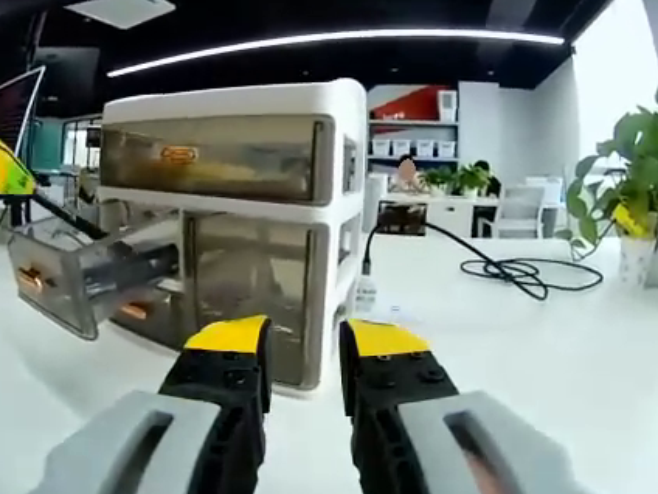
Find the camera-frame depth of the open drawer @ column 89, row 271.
About 15 cm
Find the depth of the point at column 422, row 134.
About 482 cm
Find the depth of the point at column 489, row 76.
About 434 cm
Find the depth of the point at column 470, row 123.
About 456 cm
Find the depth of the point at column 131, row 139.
About 23 cm
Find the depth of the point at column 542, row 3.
About 213 cm
